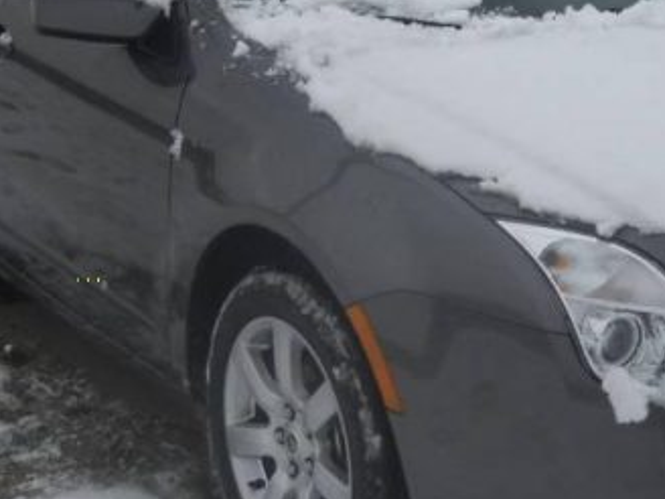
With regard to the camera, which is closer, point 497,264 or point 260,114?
point 497,264

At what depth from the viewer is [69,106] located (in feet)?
13.3

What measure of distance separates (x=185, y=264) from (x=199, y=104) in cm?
34

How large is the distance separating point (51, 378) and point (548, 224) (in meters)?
2.09

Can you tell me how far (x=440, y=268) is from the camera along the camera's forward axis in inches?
117

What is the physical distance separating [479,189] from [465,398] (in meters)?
0.38

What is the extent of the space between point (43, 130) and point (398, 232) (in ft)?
4.67

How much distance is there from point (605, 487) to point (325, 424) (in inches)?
26.3

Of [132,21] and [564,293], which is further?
[132,21]

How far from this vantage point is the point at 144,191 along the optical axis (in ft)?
12.4

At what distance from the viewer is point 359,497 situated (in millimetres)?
3167

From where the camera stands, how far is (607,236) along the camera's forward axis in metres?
2.91

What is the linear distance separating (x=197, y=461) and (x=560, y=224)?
1498 mm

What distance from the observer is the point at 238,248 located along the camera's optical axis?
138 inches

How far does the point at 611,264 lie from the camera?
2.89 m

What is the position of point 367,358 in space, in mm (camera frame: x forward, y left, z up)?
(3104, -65, -197)

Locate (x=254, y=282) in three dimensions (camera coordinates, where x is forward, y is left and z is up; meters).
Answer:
(3.39, 0.15, -0.07)

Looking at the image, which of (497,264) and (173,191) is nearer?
(497,264)

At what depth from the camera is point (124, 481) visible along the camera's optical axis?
4024mm

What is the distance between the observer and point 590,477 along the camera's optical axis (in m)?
2.84

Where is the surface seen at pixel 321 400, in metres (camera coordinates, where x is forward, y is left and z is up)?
(3.30, 0.02, -0.29)
